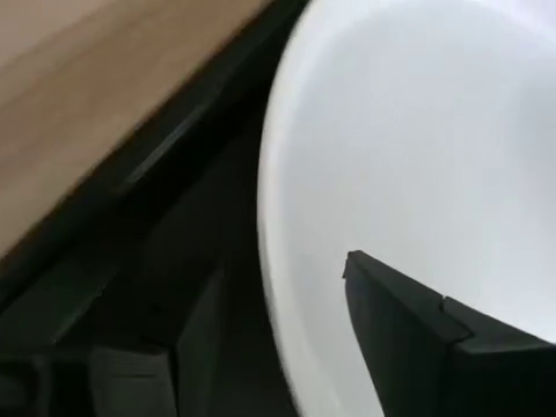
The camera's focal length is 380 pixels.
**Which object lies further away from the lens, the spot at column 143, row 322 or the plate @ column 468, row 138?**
plate @ column 468, row 138

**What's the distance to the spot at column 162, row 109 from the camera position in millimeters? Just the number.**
105

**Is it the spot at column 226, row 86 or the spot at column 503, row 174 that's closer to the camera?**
spot at column 226, row 86

